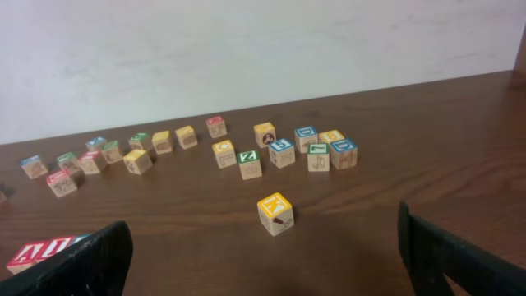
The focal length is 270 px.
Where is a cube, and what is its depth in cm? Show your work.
Location: (249, 163)
Edge pixels: (246, 151), (252, 178)
Span in the image = √((252 - 246)² + (178 - 151)²) = 28 px
Actual span ≈ 4.0 cm
Distance = focal length × actual span / span in the image = 270 × 4.0 / 28 = 38.6 cm
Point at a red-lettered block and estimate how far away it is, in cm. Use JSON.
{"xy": [22, 261], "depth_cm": 27.8}
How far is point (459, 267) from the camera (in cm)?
6.6
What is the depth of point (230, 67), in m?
0.568
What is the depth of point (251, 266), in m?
0.272
